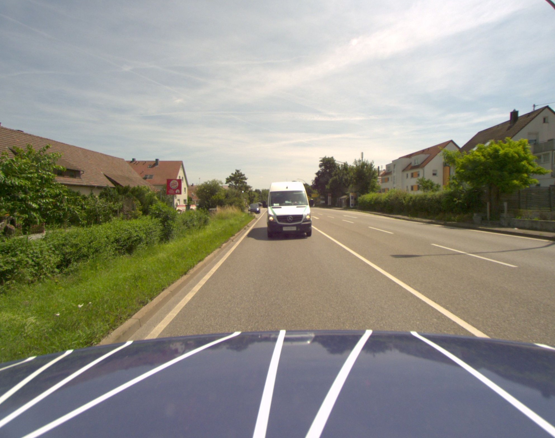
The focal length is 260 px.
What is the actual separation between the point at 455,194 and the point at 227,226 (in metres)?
14.4

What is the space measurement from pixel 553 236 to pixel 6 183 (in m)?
17.3

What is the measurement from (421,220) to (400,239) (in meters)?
7.60

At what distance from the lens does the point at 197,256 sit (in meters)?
7.37

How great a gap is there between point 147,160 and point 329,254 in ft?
210

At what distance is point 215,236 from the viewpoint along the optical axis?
10.7 meters

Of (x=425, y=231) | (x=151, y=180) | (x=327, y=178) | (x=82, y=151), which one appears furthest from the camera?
(x=327, y=178)

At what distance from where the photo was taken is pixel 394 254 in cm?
784

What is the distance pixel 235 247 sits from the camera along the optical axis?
9785 mm

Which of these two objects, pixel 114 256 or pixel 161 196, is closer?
pixel 114 256

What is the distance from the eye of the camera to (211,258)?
740cm

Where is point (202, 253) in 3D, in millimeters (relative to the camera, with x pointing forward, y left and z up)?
(7793, 2241, -1013)

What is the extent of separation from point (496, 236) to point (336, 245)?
7.12 meters

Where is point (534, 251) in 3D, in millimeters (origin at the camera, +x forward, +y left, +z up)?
(7485, -7691, -963)

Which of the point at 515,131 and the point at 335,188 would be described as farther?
the point at 335,188

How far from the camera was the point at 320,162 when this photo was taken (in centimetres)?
7314

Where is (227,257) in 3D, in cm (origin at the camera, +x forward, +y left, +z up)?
(794, 150, -117)

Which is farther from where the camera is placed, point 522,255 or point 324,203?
point 324,203

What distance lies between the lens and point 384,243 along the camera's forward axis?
963 centimetres

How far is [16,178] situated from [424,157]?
5934 centimetres

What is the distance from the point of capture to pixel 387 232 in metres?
12.6

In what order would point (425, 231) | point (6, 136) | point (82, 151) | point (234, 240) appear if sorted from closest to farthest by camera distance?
point (234, 240)
point (425, 231)
point (6, 136)
point (82, 151)

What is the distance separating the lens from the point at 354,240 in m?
10.5
